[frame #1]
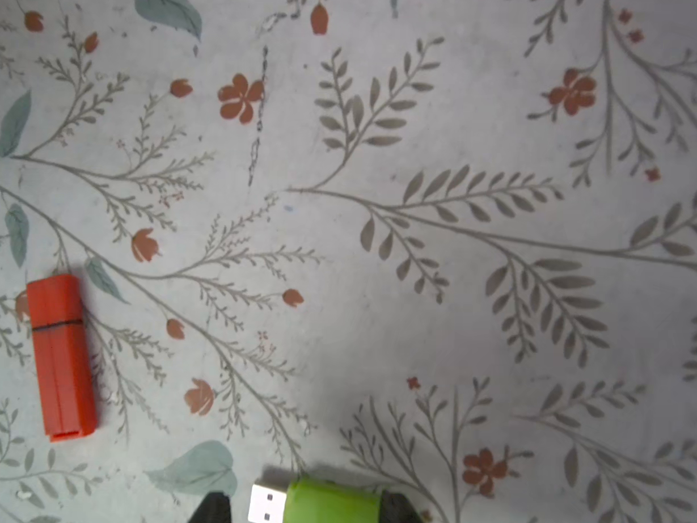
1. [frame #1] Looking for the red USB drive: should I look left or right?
Left
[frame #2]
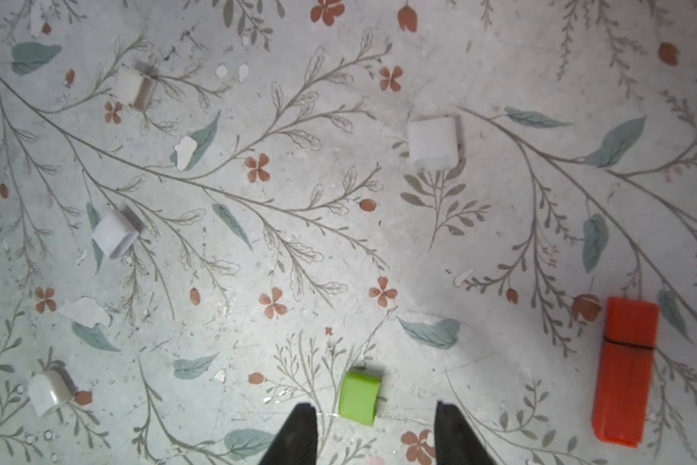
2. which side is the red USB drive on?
Right
